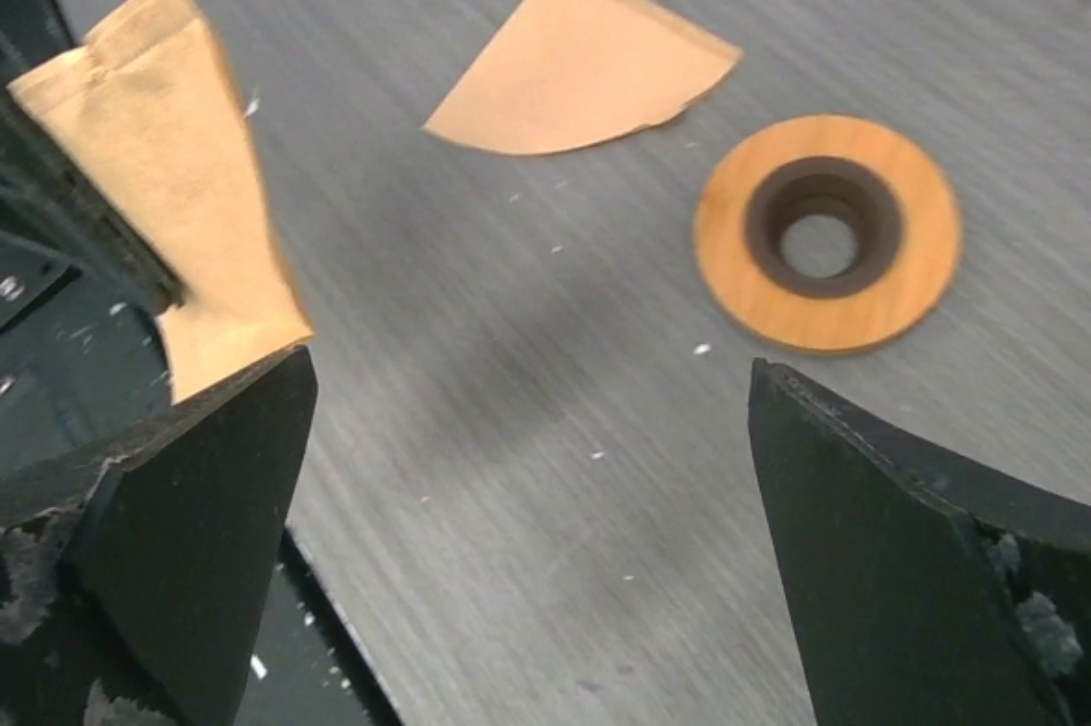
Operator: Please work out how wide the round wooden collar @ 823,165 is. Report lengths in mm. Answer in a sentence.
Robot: The breadth of the round wooden collar @ 823,165 is about 100mm.
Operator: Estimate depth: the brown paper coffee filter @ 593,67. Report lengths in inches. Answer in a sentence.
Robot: Looking through the camera, the brown paper coffee filter @ 593,67 is about 15.5in away.
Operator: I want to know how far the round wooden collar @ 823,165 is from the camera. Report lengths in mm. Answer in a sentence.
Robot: The round wooden collar @ 823,165 has a depth from the camera of 324mm.
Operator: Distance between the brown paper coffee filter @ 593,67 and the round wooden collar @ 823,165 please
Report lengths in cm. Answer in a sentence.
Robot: The distance separating the brown paper coffee filter @ 593,67 and the round wooden collar @ 823,165 is roughly 12.6cm.
